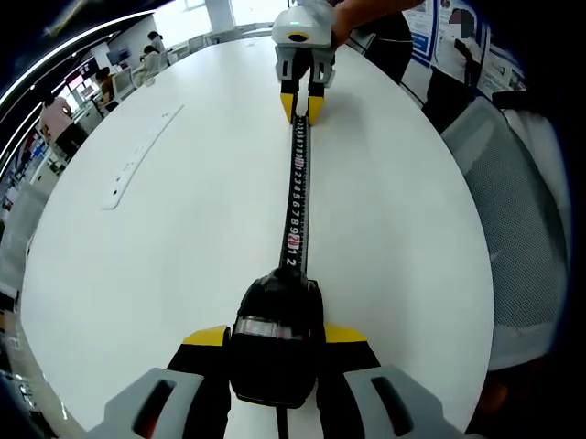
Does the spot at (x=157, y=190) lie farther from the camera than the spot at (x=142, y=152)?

no

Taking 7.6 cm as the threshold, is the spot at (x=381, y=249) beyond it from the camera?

yes

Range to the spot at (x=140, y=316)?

Maybe 15.8 cm.

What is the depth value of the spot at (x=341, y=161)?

The spot at (x=341, y=161) sits about 22.1 cm away.

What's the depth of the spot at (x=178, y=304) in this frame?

16.4 cm or so.

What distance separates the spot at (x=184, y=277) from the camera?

The depth is 17.5 cm.

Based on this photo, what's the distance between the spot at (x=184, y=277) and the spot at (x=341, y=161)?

I'd say 22.2 cm.

